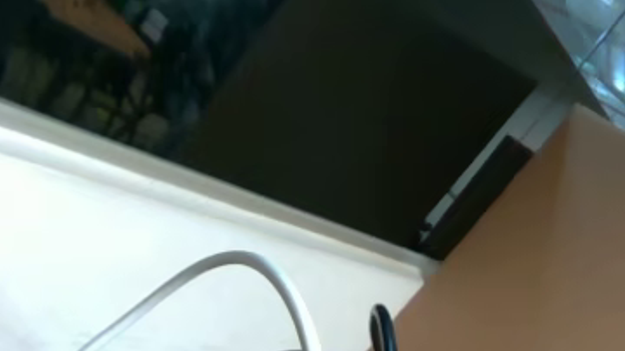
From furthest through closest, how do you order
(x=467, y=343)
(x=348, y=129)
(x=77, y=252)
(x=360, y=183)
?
(x=467, y=343)
(x=360, y=183)
(x=348, y=129)
(x=77, y=252)

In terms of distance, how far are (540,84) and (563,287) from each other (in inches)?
13.78

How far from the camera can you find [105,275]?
622mm

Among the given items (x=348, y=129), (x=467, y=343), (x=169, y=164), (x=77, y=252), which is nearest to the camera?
(x=77, y=252)

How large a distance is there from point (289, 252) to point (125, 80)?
32.9 cm

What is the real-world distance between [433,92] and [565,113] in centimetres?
34.8

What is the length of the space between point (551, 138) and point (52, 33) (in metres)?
0.790

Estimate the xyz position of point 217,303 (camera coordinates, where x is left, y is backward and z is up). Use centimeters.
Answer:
(12.7, -75.3, -17.1)

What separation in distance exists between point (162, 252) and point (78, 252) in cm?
9.4

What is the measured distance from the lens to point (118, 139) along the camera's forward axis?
598 mm

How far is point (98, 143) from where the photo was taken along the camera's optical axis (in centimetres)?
56.3

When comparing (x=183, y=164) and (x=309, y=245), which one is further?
(x=309, y=245)

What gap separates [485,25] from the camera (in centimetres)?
81.1

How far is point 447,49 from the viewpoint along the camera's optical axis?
0.796m

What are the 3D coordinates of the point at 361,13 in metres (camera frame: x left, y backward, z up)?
(-0.059, -0.679, 0.193)

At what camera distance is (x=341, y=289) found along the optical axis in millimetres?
901

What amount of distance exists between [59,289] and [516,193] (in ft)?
2.405

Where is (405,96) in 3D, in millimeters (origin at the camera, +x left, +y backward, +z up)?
(-132, -805, 112)

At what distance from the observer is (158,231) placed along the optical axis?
0.628 meters

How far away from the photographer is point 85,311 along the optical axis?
0.636 metres

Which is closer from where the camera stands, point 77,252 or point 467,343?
point 77,252

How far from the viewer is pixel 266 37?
2.058 feet

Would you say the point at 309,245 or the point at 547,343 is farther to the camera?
the point at 547,343
